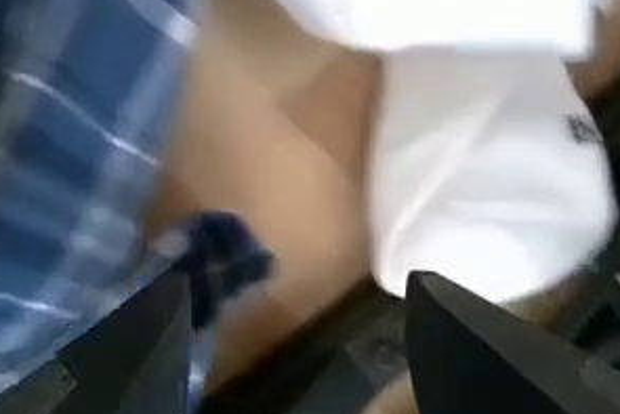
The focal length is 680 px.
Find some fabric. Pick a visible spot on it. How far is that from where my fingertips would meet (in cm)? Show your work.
Where the fingertips would meet: at (295, 302), depth ~ 10.9 cm
Fabric: at (494, 204), depth ~ 17.6 cm
Ahead = object depth - fingertip depth = 17.6 - 10.9 = 6.7 cm
Right of the fingertips ~ 5.8 cm
Down from the fingertips ~ -1.4 cm
Straight-line distance = sqrt(ahead**2 + right**2 + down**2) = sqrt(6.7**2 + 5.8**2 + (-1.4)**2) = 9.0 cm
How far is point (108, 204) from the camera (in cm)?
14.1
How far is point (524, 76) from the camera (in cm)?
17.7
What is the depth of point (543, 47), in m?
0.15
